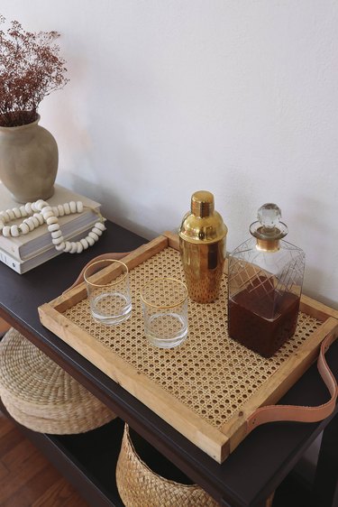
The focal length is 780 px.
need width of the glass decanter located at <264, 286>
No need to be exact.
0.1 meters
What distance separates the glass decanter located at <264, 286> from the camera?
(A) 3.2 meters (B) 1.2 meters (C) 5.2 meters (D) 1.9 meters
B
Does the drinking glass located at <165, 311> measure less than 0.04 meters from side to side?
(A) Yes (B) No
B
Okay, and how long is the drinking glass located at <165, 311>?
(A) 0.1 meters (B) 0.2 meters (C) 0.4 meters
A
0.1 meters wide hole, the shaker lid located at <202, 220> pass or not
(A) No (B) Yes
B
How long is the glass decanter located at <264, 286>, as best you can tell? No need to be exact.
0.2 meters
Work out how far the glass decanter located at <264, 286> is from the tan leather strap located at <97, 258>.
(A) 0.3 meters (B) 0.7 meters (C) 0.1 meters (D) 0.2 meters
A
